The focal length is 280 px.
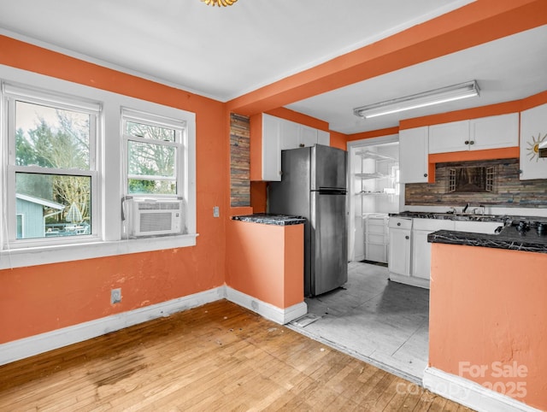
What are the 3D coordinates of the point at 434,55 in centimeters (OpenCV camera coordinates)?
(118, -111, 207)

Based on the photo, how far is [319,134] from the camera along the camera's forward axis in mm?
4438

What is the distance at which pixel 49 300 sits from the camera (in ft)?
7.79

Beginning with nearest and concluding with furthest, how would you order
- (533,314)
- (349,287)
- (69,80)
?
1. (533,314)
2. (69,80)
3. (349,287)

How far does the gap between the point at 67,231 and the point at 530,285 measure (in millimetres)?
3420

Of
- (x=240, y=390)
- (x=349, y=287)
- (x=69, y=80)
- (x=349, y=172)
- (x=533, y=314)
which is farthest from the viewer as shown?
(x=349, y=172)

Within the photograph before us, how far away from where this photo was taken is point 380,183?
6422 millimetres

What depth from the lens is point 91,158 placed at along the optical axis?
2645 millimetres

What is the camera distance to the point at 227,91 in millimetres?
3283

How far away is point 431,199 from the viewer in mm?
4465

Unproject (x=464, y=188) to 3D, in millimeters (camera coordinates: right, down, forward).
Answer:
(2825, -259, 4184)

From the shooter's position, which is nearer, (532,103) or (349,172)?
(532,103)

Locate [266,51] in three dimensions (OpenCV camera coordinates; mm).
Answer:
(-61, -1306, 2395)

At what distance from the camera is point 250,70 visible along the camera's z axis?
9.04 ft

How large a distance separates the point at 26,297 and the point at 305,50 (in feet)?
9.97

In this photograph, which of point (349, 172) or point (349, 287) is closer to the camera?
point (349, 287)

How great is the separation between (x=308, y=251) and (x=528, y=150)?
9.58 feet

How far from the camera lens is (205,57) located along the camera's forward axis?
2.51 m

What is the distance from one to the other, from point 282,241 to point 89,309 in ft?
6.20

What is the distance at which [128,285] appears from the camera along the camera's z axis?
2.81 metres

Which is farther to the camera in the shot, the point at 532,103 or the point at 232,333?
the point at 532,103

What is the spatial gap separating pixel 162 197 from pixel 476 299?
2.90 metres

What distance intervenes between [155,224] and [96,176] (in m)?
0.71
